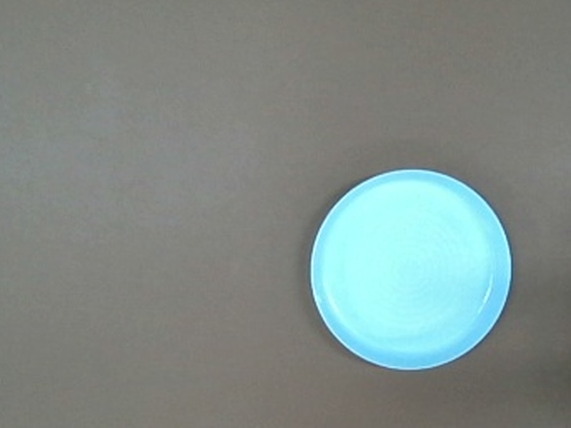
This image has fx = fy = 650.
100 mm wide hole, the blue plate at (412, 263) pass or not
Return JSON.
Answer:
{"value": false}
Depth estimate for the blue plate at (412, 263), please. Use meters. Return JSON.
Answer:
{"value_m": 0.611}
